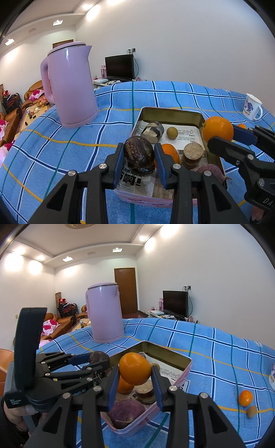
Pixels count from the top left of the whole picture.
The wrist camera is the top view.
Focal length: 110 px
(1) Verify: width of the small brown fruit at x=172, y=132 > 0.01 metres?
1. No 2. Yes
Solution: 2
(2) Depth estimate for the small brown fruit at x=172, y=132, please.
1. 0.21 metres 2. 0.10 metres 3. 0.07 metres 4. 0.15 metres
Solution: 1
